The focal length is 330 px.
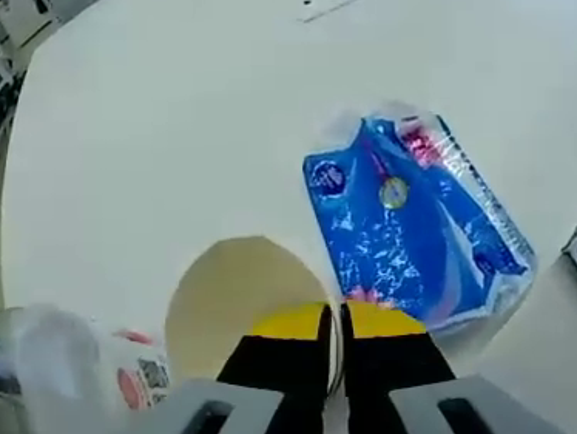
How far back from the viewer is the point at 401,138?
20.3cm

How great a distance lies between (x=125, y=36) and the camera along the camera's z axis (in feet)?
1.328

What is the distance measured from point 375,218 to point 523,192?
0.103 metres

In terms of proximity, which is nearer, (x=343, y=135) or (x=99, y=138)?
(x=343, y=135)

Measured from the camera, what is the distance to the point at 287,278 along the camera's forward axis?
0.107 meters

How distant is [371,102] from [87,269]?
0.874 feet

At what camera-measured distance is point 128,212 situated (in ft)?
0.797

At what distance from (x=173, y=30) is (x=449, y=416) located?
464 millimetres

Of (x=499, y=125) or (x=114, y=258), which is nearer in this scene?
(x=499, y=125)

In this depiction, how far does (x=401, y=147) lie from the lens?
175mm

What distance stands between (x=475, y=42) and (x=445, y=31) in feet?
0.111

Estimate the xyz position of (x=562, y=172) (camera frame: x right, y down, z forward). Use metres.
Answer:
(0.190, -0.023, 0.168)

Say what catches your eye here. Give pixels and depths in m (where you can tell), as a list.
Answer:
- cup (238,301): 0.109 m
- bench (219,54): 0.308 m
- blue pack (412,232): 0.168 m
- bottle (19,371)

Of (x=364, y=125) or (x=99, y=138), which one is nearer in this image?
(x=364, y=125)

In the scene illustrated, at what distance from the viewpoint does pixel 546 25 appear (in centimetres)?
22.8

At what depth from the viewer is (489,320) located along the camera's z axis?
0.149 m

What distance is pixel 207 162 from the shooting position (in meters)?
0.244

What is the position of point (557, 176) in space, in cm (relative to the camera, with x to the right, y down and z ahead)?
(18.4, -2.0, 16.8)
